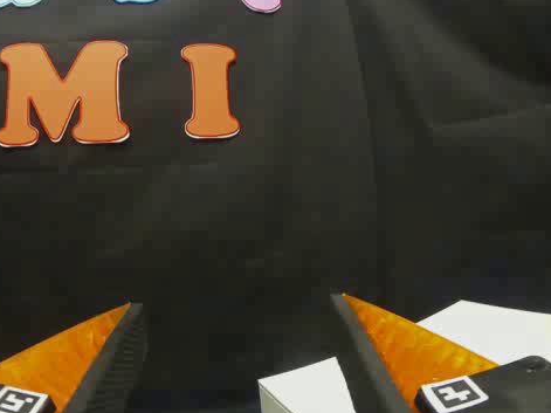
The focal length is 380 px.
If I'm looking through this camera, how far away is the surface at (200, 190)? approx. 1101 millimeters
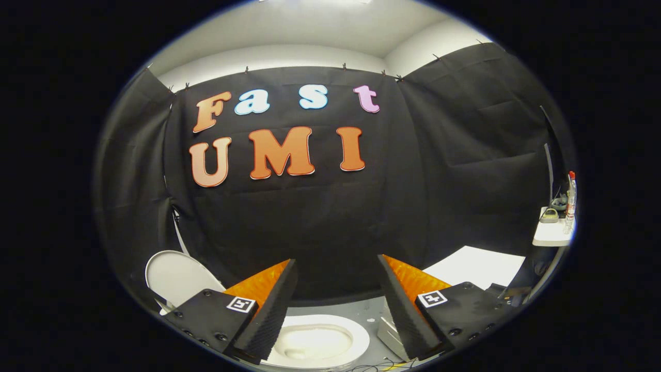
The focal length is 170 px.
If I'm looking through this camera, how far away is the surface at (390, 135)? approx. 1149 millimeters
